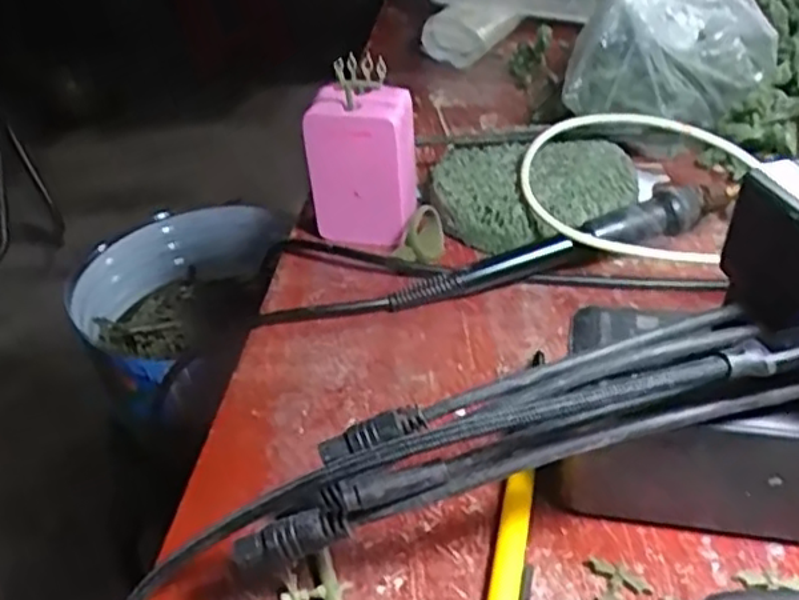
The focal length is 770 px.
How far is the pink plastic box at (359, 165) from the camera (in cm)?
38.5
